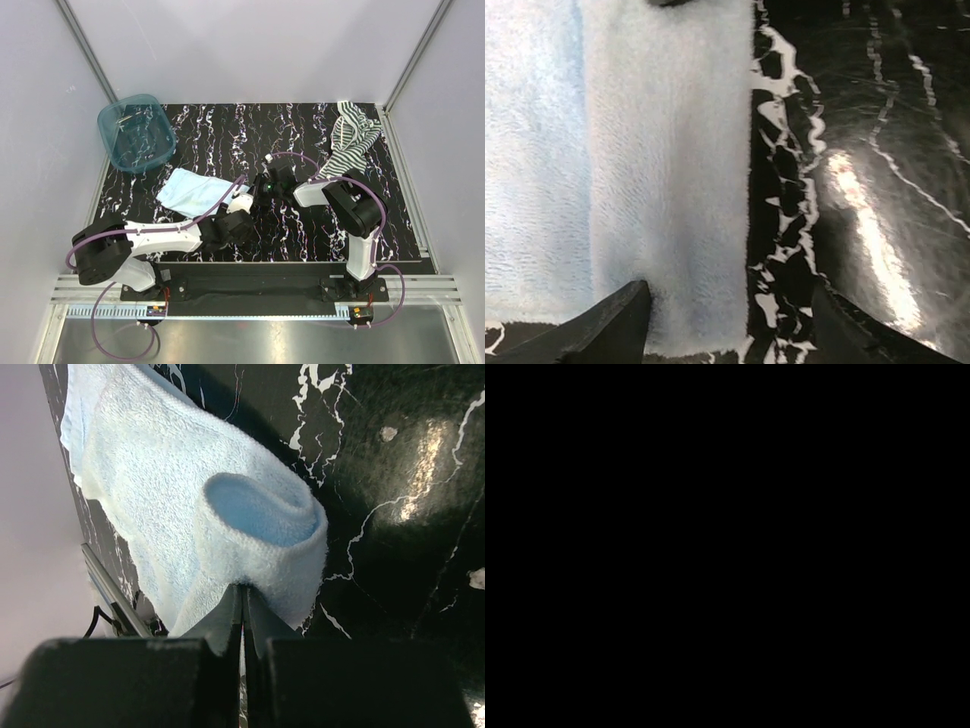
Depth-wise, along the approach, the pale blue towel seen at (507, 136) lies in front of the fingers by 4.7 cm.
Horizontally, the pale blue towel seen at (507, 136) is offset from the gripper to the left.
